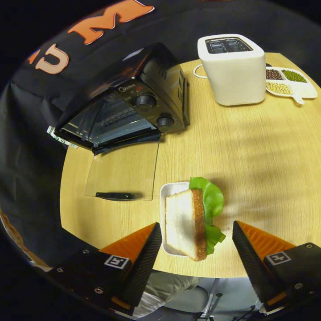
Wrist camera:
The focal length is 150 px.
What distance separates the spot at column 111, row 201 from the camera (m)?
0.389
Quick one: depth of the round wooden worktop at column 282, row 169 (m)?
0.194
Distance, the black toaster oven at column 126, row 102 to the white slot toaster at column 233, row 76 (m)?
0.200
Estimate the true distance between the small white rectangular tray at column 168, row 190 and the white divided dish at column 300, row 91. (in m)
0.428
From this vantage point, how far off is the black toaster oven at column 126, row 102 (m)?
0.235
Quick one: depth of the small white rectangular tray at column 168, row 190 (m)?
0.284
Which is closer to where the photo was taken from, the dark handle at column 115, row 195 or the white slot toaster at column 233, row 76?
white slot toaster
